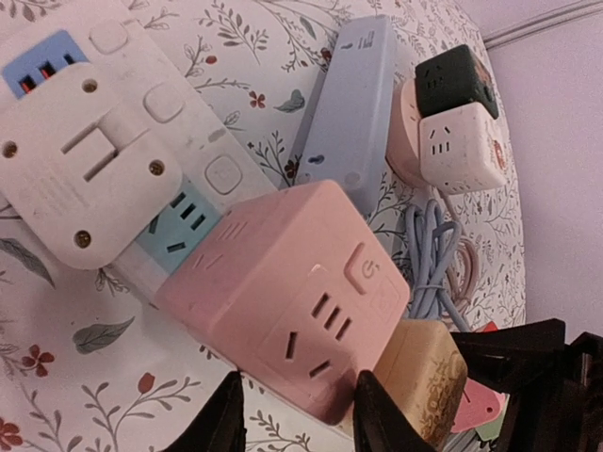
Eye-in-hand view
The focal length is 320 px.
[INFO] hand move to the white adapter seen at <464, 159>: right: 12 cm, up: 4 cm and forward: 15 cm
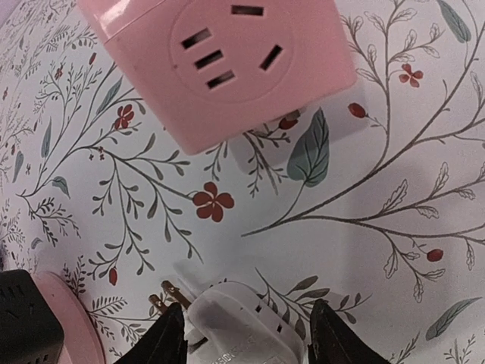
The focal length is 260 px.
[INFO] hand move to the pink cube socket: left: 1 cm, up: 9 cm and forward: 1 cm
